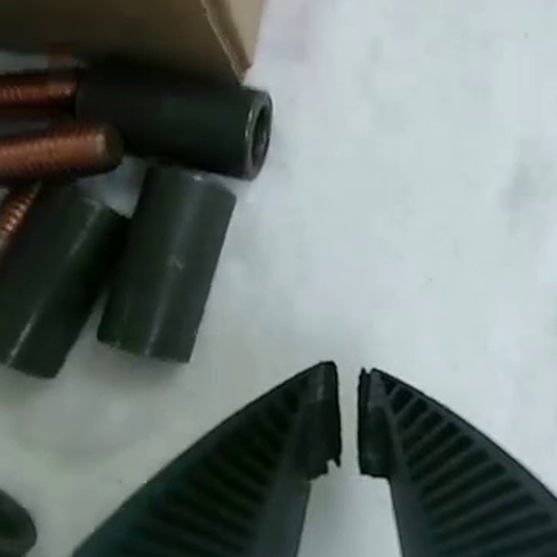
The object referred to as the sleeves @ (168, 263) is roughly 0.035 meters long.
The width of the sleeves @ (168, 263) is 0.017 meters.
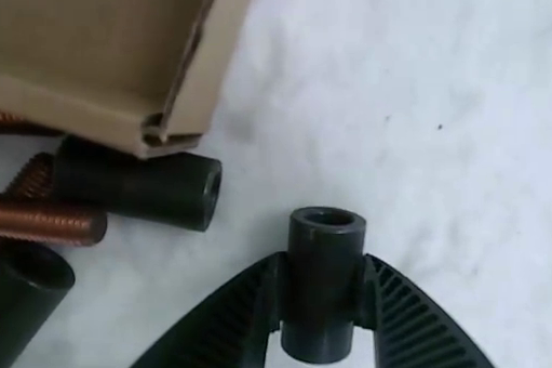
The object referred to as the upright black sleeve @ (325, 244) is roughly 0.038 meters long.
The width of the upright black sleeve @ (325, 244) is 0.017 meters.
